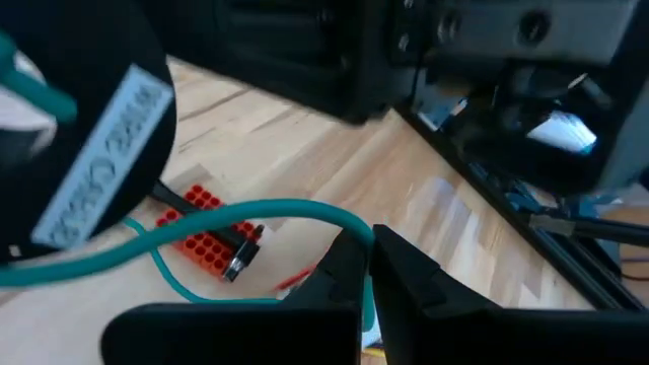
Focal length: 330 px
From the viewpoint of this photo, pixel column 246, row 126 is 32.2 centimeters away.
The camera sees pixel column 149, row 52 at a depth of 6.7 centimeters.
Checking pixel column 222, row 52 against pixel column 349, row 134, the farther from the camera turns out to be pixel column 349, row 134.
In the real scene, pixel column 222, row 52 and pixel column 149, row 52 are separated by 2.5 centimeters, point to point.
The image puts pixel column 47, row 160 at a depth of 6.3 centimeters.
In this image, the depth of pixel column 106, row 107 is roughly 6.6 centimeters.
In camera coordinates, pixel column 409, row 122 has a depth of 46.5 centimeters.
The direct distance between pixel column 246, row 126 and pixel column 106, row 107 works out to 26.1 centimeters.
